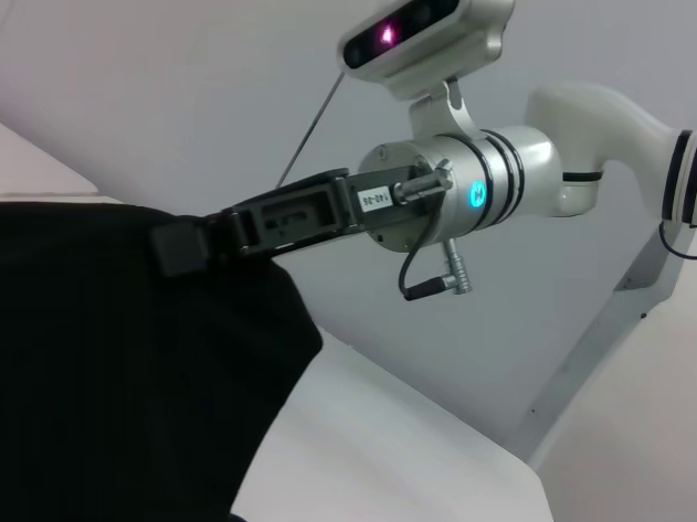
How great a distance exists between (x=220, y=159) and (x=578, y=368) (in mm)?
1384

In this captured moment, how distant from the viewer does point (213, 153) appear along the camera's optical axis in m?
0.780

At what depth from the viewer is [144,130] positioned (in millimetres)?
786

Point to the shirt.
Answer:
[128, 381]

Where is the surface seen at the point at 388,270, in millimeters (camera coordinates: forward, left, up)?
(770, -46, -11)

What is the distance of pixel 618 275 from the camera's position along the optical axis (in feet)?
2.429

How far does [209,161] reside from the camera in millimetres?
782

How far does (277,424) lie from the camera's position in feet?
1.619

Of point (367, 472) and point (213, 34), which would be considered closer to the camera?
point (367, 472)

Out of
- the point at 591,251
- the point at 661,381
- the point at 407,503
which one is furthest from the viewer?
the point at 661,381

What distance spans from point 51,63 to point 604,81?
24.34 inches

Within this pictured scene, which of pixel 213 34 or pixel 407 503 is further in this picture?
pixel 213 34

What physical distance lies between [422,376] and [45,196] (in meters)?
0.442

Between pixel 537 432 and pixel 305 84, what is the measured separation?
56.70 inches

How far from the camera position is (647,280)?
5.930ft

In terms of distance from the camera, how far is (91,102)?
2.589 feet

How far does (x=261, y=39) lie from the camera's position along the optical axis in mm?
752

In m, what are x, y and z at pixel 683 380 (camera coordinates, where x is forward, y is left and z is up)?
(2.202, -1.079, -0.386)
